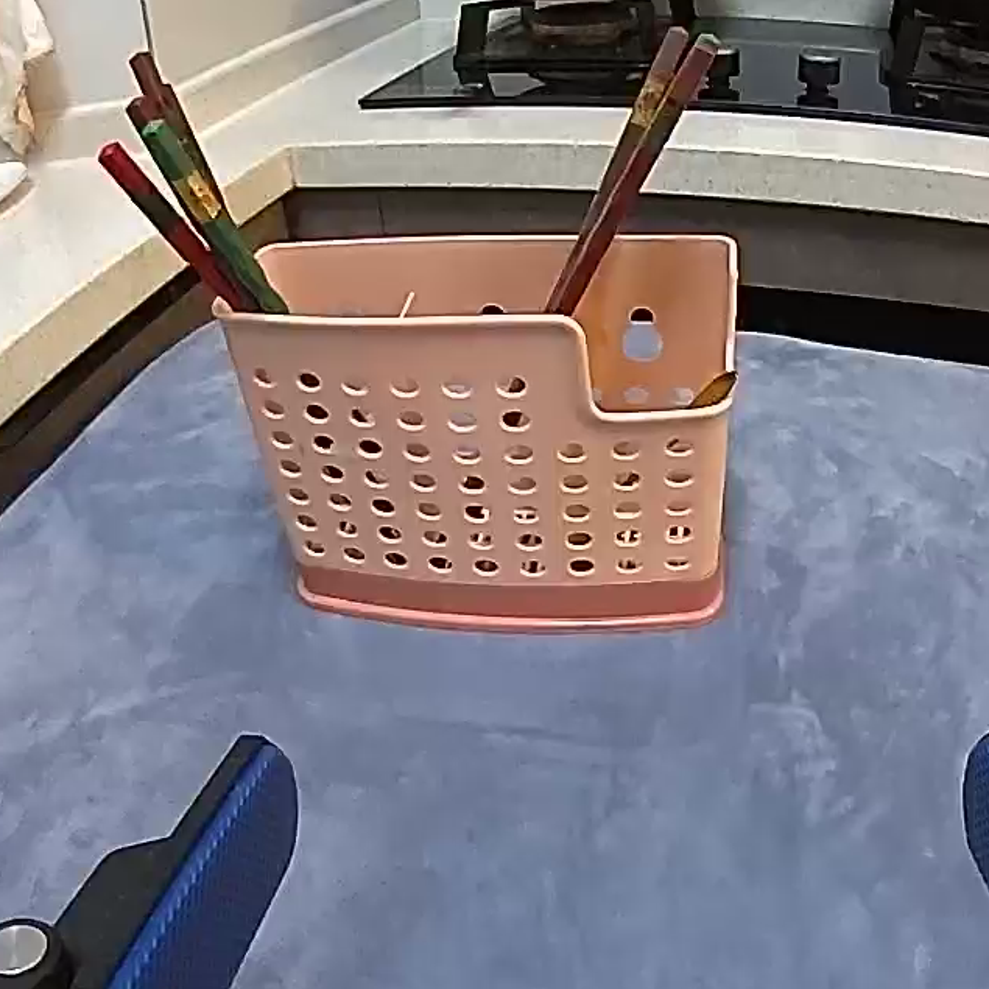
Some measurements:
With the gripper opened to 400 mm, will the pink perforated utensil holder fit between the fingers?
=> yes
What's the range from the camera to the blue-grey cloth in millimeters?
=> The blue-grey cloth appears at a camera distance of 290 mm.
